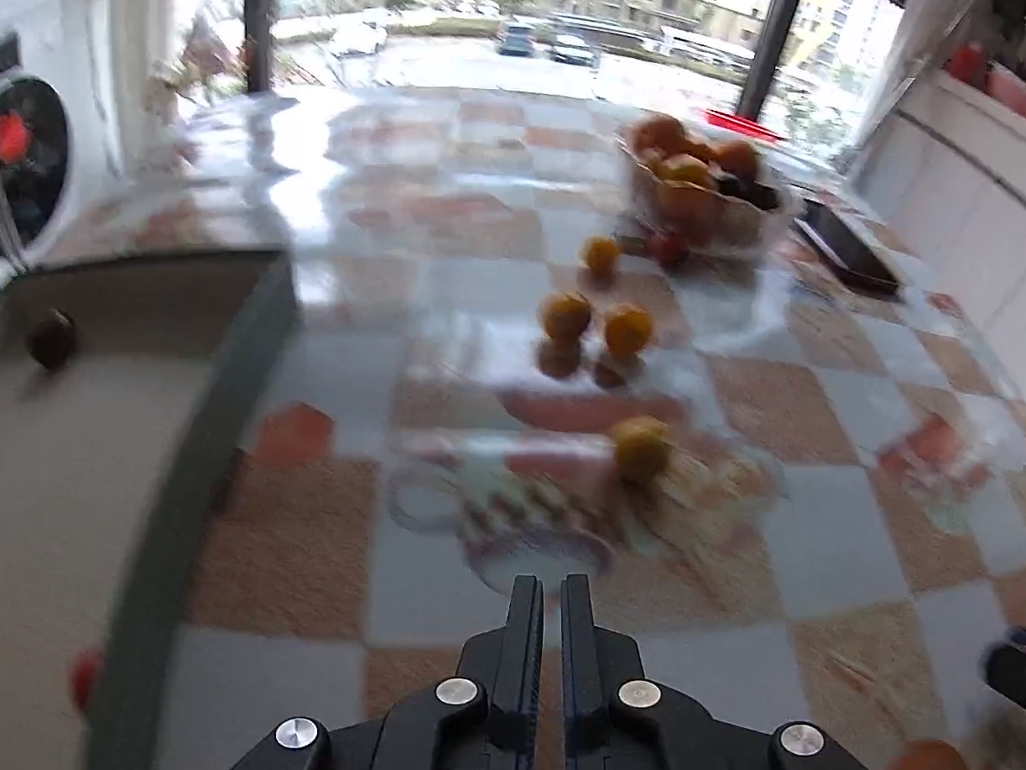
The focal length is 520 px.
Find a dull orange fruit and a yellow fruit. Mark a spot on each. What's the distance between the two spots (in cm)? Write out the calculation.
Dull orange fruit: at (564, 316), depth ≈ 20.4 cm
Yellow fruit: at (629, 328), depth ≈ 20.5 cm
Difference across the image ≈ 2.7 cm
Depth difference = 20.5 − 20.4 = 0.1 cm
Total distance = √(difference across the image² + depth difference²) = √(2.7² + 0.1²) = 2.7 cm
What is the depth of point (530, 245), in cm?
26.4
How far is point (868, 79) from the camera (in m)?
1.246
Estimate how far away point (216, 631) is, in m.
0.121
